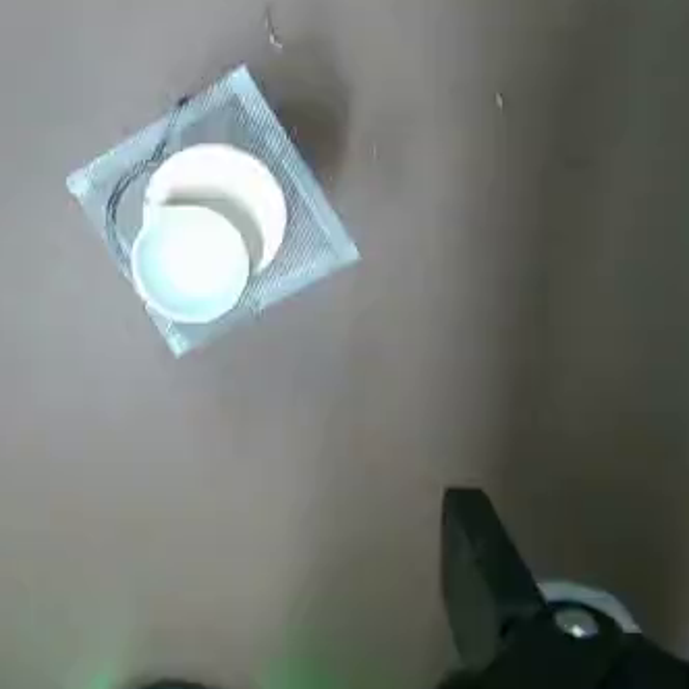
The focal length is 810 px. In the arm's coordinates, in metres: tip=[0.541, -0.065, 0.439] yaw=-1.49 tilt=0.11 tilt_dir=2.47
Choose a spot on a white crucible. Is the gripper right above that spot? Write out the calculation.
White crucible: at (202, 229)
Going straight down, the gripper lands at: (288, 213)
Gap right in the image ~ -0.045 m
Gap up in the image ~ -0.004 m
Image right, in the arm's axes = (cos(yaw), sin(yaw)) = (cos(-1.49), sin(-1.49)) = (0.081, -0.997)
Image up, in the arm's axes = (-sin(yaw), cos(yaw)) = (0.997, 0.081)
Move = gap right * image right + gap up * image up = -0.045 * (0.081, -0.997) + (-0.004) * (0.997, 0.081) = (-0.008, 0.045) m
Target = tip + move = (0.541, -0.065) + (-0.008, 0.045) = (0.533, -0.020) m
Distance to move = sqrt((-0.008)**2 + 0.045**2) = 0.046 m
Lined up (within 0.02 m)? 0.046 >= 0.02, so no
